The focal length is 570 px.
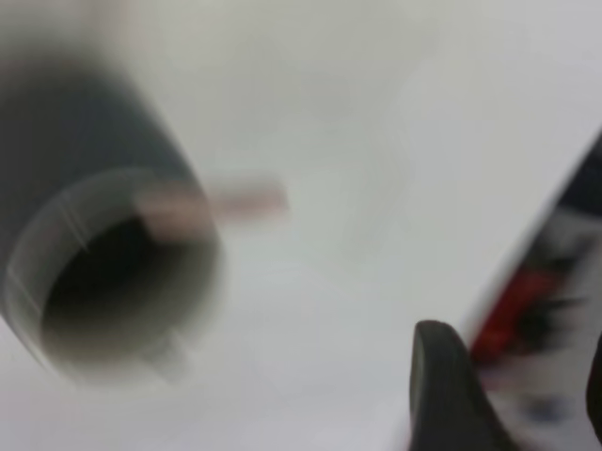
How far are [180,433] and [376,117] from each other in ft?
0.933

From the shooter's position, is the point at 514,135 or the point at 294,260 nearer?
the point at 294,260

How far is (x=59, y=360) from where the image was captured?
0.707 ft

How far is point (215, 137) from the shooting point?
328 millimetres

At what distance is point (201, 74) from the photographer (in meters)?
0.300

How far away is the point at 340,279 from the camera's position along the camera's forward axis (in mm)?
492

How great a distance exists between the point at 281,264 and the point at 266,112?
5.23 inches

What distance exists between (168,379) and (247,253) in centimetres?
10.8

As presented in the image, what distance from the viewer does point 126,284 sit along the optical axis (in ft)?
0.800

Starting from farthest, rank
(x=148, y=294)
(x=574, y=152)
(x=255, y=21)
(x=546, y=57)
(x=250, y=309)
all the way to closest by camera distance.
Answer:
(x=574, y=152) → (x=546, y=57) → (x=250, y=309) → (x=255, y=21) → (x=148, y=294)

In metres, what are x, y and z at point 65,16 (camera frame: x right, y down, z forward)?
(-0.102, -0.091, 0.245)

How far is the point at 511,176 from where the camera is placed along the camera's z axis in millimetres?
578

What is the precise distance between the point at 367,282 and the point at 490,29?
23.0 centimetres

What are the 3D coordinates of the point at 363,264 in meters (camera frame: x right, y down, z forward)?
(0.049, 0.028, 0.501)

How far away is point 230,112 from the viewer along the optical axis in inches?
12.78

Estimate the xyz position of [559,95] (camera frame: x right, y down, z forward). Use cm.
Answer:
(23.4, -12.8, 54.2)

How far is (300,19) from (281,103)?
0.162ft

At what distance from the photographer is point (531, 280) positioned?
143.4 cm

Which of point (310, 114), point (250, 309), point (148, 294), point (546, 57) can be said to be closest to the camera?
point (148, 294)

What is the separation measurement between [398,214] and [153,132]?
259 millimetres

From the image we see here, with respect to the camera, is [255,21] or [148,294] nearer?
[148,294]

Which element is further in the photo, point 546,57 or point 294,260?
point 546,57

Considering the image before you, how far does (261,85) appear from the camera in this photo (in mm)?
327
